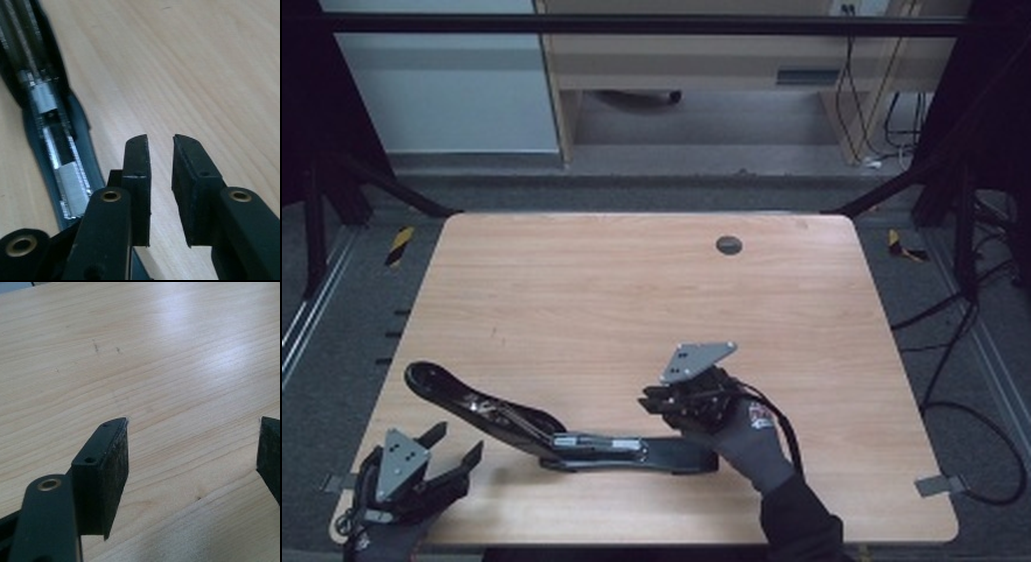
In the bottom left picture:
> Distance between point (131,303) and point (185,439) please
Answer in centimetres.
25 cm
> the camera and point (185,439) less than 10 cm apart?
no
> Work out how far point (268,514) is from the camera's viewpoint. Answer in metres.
0.12 m
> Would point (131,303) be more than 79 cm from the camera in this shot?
no
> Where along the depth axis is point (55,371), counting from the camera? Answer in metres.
0.25 m
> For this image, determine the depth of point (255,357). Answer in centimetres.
22 cm
